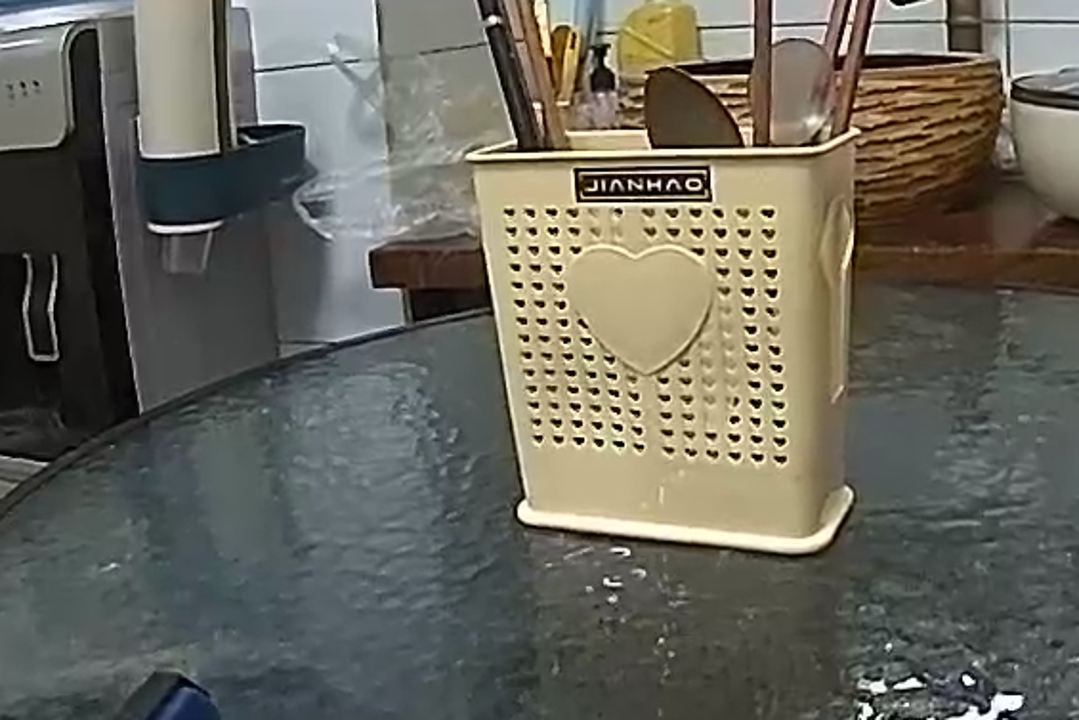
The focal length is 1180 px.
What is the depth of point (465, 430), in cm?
60.9
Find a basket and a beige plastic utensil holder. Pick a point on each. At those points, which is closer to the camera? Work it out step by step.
Basket: at (930, 107), depth ≈ 101.7 cm
Beige plastic utensil holder: at (665, 289), depth ≈ 43.1 cm
Depths: 43.1 < 101.7
Answer: beige plastic utensil holder
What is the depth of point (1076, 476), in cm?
50.3
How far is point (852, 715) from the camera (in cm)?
34.4
